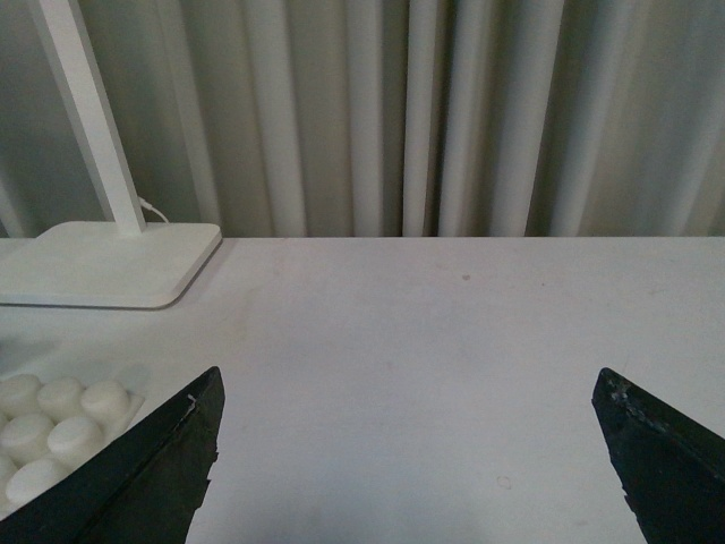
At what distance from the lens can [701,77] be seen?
481mm

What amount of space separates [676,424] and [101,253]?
20.90 inches

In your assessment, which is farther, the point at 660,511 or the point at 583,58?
the point at 583,58

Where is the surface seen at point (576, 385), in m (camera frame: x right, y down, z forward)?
(0.157, 0.080, 0.331)

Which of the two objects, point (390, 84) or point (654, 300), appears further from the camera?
point (390, 84)

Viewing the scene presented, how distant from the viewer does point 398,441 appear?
0.958ft

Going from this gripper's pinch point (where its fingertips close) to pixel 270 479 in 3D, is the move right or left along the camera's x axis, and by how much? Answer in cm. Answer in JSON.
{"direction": "left", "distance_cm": 6.3}

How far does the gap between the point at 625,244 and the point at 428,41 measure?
1.058 feet

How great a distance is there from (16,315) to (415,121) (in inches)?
17.40

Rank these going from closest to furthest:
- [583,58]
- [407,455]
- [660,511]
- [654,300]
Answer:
[660,511]
[407,455]
[654,300]
[583,58]

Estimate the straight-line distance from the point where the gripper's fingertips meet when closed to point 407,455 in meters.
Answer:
0.204

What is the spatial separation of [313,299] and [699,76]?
0.477 m

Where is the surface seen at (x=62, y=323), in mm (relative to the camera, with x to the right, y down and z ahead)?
(-272, 42, 406)

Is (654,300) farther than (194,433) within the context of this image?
Yes

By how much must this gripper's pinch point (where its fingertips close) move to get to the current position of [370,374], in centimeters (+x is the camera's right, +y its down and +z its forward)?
(-0.2, 5.2, 24.5)

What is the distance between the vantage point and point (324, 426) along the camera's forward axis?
30.3 centimetres

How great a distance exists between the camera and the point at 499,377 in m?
0.340

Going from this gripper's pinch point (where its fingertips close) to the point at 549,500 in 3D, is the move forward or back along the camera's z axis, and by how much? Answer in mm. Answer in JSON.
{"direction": "forward", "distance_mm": 153}

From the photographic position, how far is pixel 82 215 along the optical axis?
0.609 m

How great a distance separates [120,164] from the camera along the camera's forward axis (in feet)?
1.586

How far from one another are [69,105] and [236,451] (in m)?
0.464

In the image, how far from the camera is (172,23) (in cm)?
47.5

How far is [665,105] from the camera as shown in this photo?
509 millimetres

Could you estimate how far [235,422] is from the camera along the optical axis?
30.6cm

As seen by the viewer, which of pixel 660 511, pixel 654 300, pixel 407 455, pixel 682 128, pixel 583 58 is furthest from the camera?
pixel 682 128

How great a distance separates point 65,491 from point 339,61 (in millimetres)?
512

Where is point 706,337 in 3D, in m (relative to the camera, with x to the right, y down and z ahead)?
(0.290, 0.050, 0.377)
